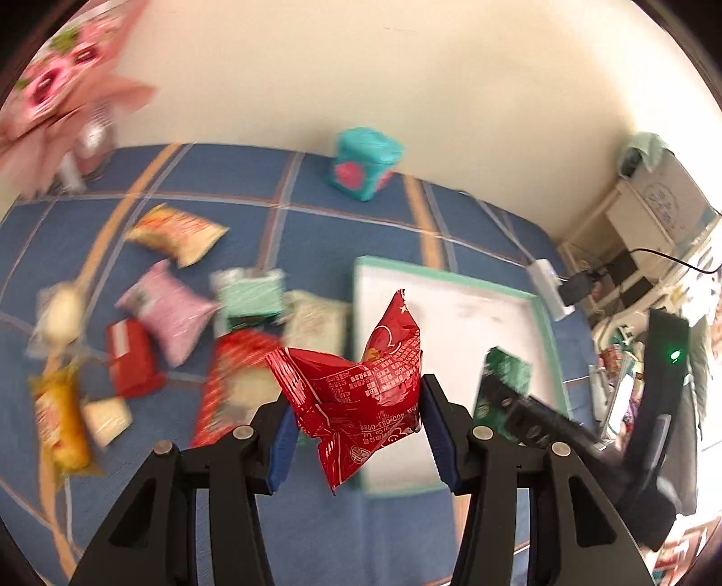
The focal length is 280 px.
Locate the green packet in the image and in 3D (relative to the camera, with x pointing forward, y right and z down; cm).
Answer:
(513, 367), at (19.3, 12.2, 4.6)

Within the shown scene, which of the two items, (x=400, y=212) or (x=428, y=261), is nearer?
(x=428, y=261)

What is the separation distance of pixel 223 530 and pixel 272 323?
211 mm

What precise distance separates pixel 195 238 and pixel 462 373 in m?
0.316

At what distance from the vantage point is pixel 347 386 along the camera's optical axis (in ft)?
0.310

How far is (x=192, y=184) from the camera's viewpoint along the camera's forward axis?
30.0 centimetres

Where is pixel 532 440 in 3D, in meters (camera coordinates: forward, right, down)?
(0.112, 0.090, 0.068)

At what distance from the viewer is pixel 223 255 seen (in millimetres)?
266

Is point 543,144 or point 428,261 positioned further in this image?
point 543,144

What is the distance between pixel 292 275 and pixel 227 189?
16.7 centimetres

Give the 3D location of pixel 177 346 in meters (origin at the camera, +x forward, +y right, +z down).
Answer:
(0.184, -0.144, 0.029)

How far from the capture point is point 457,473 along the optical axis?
0.214 ft

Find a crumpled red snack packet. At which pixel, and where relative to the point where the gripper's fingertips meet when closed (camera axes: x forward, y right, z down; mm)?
(361, 388), offset (-37, 1, -7)

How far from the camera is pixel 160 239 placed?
0.724 ft

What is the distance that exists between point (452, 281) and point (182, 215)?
0.320 metres

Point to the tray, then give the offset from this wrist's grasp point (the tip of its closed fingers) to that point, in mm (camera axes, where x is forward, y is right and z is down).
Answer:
(545, 326), offset (216, 277, -10)

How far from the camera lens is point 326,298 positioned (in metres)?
0.280

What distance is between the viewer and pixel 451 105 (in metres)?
0.343

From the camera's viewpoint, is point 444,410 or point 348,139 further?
point 348,139

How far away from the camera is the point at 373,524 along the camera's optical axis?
18.6 cm
